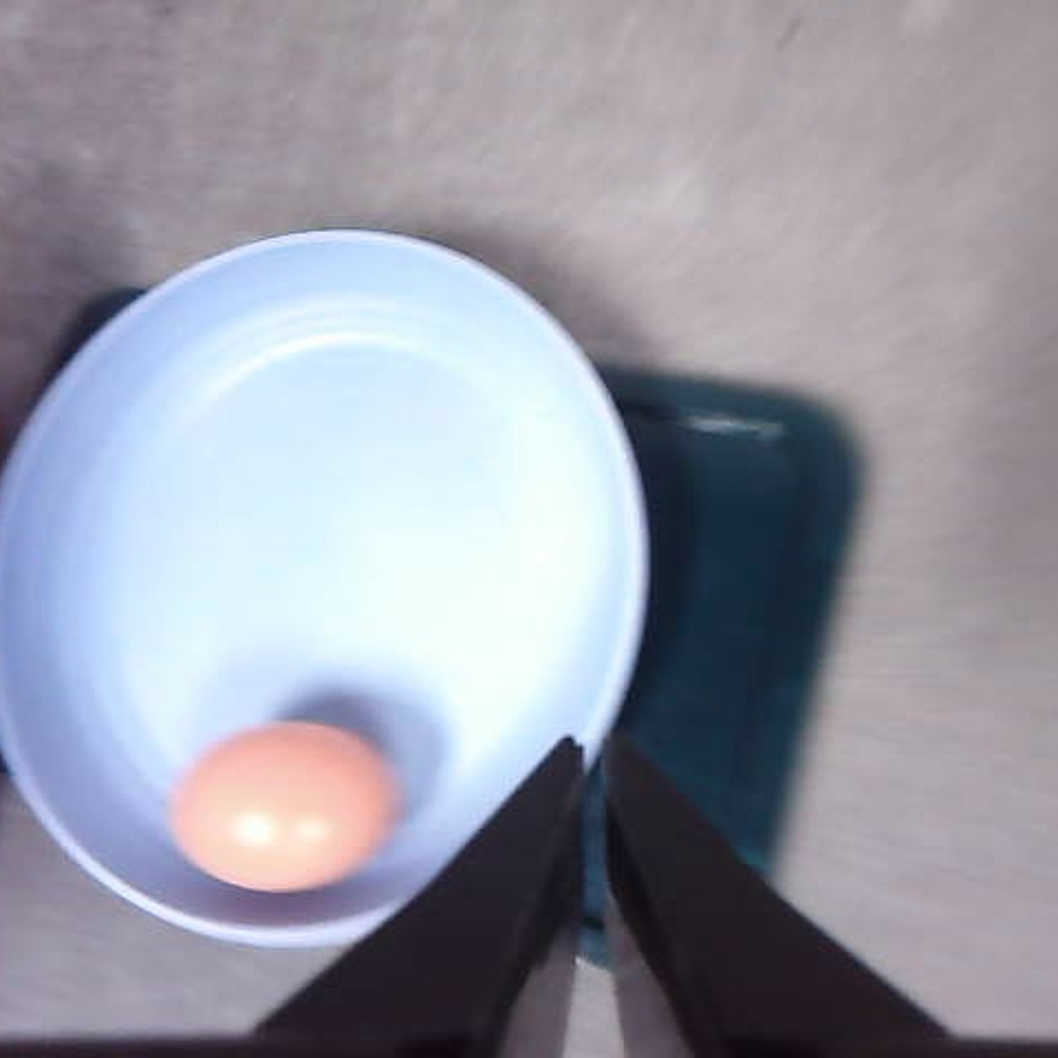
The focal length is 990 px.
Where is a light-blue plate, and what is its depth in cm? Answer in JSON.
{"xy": [197, 441], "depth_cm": 31.5}
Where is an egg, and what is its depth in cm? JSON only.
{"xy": [287, 805], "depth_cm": 25.5}
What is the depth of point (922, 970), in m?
0.26
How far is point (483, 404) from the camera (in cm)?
29.7
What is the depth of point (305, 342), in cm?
30.9
